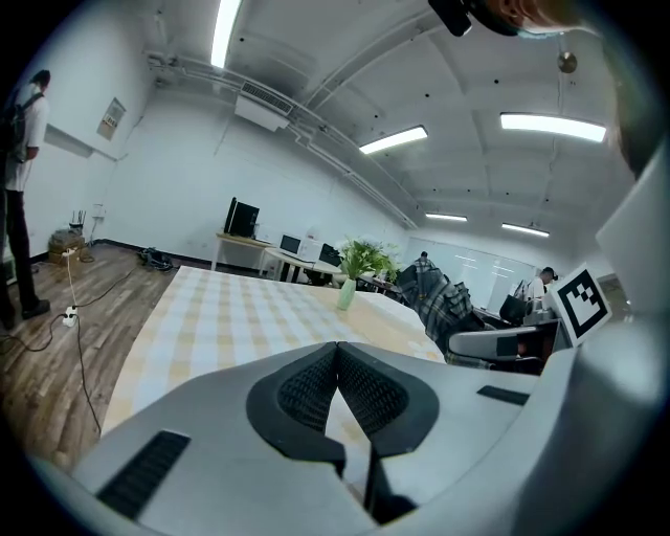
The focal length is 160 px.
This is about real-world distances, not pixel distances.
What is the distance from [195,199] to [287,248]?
2416 mm

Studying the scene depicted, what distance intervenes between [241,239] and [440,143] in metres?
4.066

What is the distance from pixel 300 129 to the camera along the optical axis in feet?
9.149

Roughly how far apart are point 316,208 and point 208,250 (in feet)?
8.707

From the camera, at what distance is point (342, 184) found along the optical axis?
4.107 metres

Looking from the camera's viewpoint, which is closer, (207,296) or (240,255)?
(207,296)

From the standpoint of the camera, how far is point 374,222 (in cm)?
496.6

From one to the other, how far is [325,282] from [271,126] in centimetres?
351.7

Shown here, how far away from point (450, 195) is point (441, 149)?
1823mm

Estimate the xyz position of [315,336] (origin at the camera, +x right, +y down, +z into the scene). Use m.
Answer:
(-0.051, 0.173, 0.376)

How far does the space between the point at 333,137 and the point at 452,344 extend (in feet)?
13.765

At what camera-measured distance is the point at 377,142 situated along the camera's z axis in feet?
8.635

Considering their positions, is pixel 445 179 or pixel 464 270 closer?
pixel 445 179

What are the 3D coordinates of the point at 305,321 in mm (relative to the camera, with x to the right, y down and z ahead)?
(-87, 154, 432)

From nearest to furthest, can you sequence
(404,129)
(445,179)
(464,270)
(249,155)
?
(404,129)
(249,155)
(445,179)
(464,270)

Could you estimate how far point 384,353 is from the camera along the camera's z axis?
0.087m

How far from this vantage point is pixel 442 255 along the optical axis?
184.98 inches

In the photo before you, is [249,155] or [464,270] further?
[464,270]

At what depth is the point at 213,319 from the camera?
11.39 inches

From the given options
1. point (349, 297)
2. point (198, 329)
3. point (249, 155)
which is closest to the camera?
point (198, 329)

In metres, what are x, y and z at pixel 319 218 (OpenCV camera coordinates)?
(-0.415, -1.275, 3.946)

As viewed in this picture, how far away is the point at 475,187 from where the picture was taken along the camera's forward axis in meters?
2.994

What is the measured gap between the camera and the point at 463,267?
162.82 inches
